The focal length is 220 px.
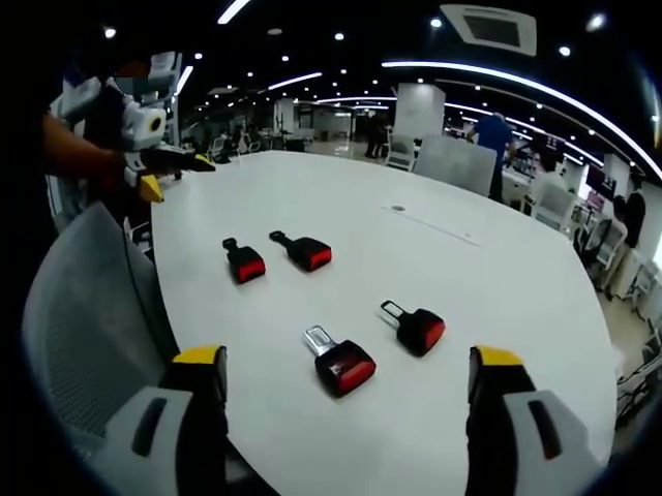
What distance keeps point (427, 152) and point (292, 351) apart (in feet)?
4.099

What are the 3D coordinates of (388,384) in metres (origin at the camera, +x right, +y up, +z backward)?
(0.052, -0.138, -0.197)

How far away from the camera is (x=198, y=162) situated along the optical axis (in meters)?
0.282

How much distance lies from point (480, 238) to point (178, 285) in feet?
2.265

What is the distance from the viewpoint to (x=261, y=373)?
0.200 meters

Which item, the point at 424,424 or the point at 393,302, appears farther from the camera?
the point at 393,302

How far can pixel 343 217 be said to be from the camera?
539 mm

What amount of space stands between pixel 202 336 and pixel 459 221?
67.2cm

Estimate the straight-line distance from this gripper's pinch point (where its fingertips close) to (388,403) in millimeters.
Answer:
113

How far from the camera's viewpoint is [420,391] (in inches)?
7.41

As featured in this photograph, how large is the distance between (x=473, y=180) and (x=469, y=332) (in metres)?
0.999

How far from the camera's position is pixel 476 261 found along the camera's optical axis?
1.314 ft

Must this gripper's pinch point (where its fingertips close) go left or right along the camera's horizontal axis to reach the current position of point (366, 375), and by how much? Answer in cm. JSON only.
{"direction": "right", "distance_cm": 2.4}

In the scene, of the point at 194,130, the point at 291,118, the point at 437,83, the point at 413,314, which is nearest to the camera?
the point at 413,314

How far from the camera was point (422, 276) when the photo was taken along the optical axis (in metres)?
0.354

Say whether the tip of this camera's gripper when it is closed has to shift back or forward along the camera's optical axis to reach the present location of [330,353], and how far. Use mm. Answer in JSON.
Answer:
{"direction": "forward", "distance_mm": 78}

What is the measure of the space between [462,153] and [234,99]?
22.321 ft

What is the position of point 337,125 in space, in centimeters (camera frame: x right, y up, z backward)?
(-3.2, 394.1, -587.5)

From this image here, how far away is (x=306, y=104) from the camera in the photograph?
5.656m

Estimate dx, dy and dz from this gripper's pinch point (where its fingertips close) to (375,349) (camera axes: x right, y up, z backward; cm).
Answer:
(3.9, -5.0, -11.0)

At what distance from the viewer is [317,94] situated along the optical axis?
18.574 feet

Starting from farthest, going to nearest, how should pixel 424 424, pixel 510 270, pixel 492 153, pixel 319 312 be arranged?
pixel 492 153 → pixel 510 270 → pixel 319 312 → pixel 424 424

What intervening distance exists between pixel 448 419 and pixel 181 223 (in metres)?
0.697

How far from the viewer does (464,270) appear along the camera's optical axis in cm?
37.4

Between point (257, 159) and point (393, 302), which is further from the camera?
point (257, 159)

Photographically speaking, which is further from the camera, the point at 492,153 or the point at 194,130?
the point at 194,130

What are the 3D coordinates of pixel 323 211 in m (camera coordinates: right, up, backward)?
(-0.041, 0.113, -0.568)
